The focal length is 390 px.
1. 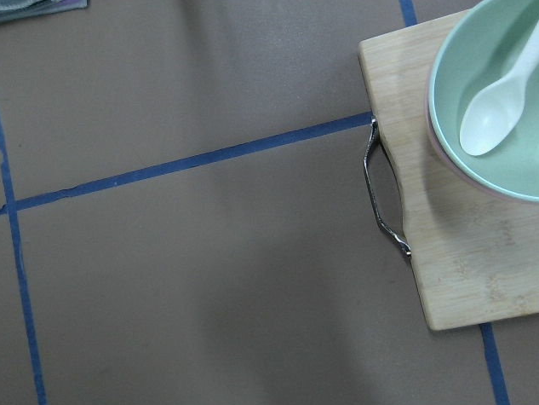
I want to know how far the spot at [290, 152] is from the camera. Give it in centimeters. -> 34.3 cm.
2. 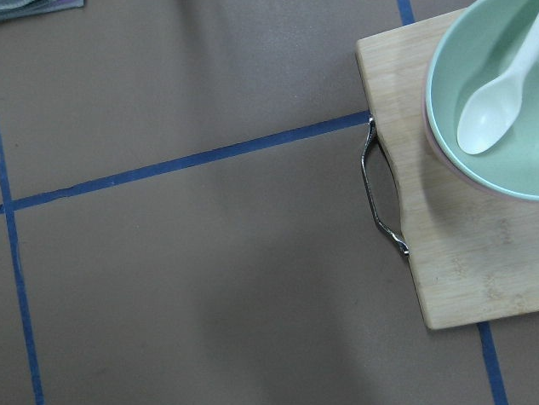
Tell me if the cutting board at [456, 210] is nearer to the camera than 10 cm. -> No.
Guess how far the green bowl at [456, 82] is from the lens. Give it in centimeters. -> 27.4 cm.
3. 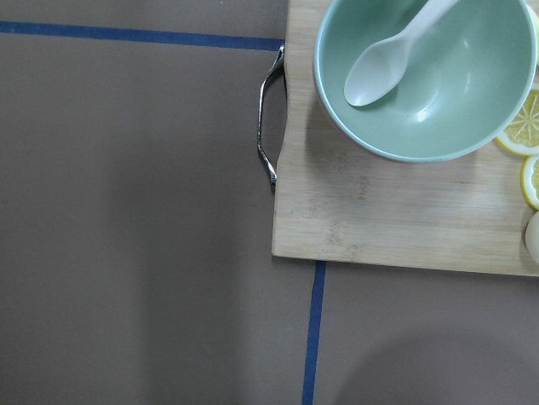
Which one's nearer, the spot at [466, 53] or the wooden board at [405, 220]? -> The spot at [466, 53].
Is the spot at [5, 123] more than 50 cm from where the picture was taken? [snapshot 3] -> No.
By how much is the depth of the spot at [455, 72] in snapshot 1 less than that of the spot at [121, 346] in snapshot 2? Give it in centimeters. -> 9.6 cm.
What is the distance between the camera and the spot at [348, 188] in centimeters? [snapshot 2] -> 33.2 cm.
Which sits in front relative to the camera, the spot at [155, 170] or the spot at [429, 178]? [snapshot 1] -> The spot at [429, 178].
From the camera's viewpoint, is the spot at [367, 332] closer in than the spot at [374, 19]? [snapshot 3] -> No.
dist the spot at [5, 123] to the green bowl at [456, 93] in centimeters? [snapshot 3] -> 37.9 cm.
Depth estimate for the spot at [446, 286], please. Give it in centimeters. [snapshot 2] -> 30.4 cm.
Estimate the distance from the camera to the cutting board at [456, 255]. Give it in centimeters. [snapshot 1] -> 30.4 cm.
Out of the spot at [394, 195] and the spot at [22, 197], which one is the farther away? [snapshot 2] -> The spot at [22, 197].
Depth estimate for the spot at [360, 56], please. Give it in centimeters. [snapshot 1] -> 32.5 cm.
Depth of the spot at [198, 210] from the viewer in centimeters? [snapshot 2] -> 35.4 cm.
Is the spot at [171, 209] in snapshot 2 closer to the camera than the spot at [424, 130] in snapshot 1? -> No.
